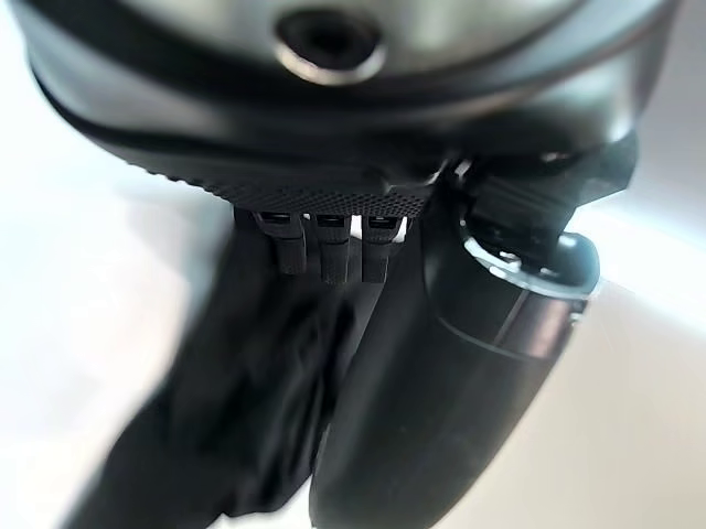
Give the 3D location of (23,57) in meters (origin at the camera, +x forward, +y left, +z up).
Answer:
(0.105, 0.112, 0.072)

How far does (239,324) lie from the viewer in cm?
16.3

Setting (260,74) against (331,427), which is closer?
(260,74)

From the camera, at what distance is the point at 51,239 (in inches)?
4.65

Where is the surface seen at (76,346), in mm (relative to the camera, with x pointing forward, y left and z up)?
(132, 115, -27)

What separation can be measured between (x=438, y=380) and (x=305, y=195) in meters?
0.050

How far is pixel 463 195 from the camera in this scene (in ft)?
0.201

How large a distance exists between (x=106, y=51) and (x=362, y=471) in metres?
0.091

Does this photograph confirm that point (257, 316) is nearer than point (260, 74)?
No

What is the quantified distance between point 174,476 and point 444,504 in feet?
0.507

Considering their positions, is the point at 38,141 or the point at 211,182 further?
the point at 38,141

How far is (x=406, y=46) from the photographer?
0.048 metres

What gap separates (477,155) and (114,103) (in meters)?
0.061

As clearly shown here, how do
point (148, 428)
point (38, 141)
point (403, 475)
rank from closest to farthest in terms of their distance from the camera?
point (403, 475) < point (38, 141) < point (148, 428)

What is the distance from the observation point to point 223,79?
0.052 metres

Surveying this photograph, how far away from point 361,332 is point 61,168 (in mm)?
158

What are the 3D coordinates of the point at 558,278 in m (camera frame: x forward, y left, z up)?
(0.060, -0.034, 0.000)

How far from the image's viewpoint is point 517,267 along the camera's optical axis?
6.0 cm

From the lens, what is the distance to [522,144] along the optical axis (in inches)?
2.20

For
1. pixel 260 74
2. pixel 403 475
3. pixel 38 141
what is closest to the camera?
pixel 260 74

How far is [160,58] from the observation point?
0.050 metres

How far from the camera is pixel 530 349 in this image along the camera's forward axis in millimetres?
61

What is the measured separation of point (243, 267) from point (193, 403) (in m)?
0.070
